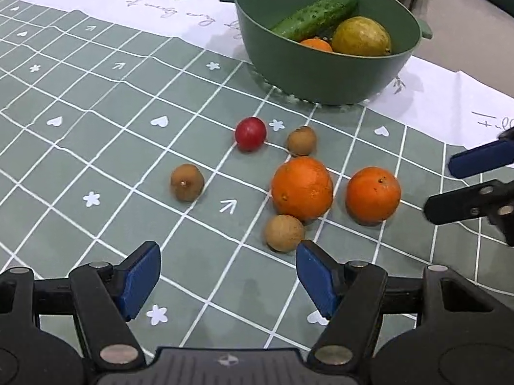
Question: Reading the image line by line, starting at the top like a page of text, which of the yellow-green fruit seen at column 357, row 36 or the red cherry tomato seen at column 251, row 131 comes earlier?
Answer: the yellow-green fruit

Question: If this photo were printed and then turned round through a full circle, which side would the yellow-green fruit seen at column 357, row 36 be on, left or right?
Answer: right

